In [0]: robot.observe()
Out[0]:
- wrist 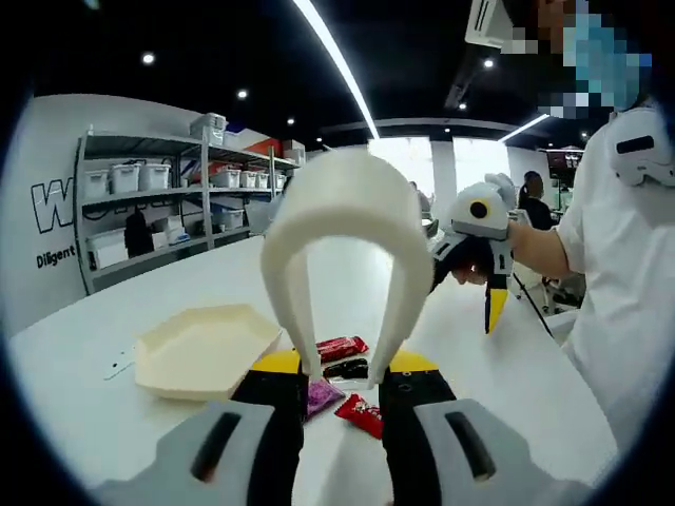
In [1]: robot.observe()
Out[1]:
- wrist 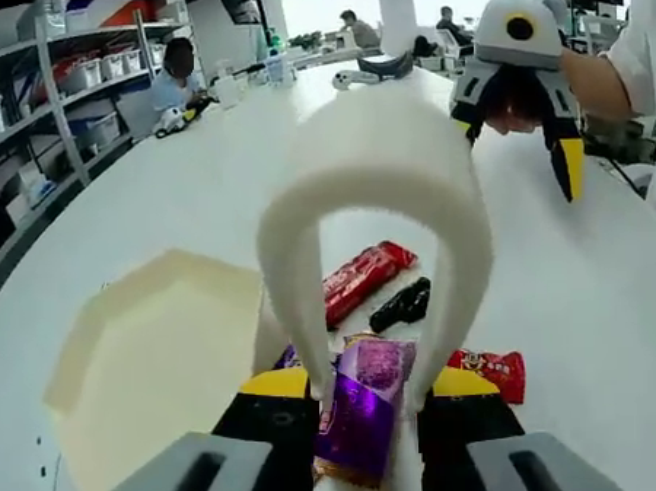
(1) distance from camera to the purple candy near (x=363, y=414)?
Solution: Approximately 0.12 meters.
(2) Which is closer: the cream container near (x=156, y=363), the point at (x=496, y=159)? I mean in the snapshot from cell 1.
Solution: The cream container near (x=156, y=363).
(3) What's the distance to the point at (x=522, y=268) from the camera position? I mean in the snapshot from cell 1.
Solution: Approximately 0.18 meters.
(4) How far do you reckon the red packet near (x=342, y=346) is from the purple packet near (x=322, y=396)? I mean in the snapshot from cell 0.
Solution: Approximately 0.08 meters.
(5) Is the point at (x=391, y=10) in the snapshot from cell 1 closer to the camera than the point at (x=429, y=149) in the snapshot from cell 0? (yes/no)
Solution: Yes.
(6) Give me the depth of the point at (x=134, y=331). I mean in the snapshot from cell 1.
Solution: Approximately 0.21 meters.
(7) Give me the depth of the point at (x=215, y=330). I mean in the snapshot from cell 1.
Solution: Approximately 0.20 meters.
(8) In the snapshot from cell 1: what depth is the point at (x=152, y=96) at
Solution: Approximately 1.58 meters.
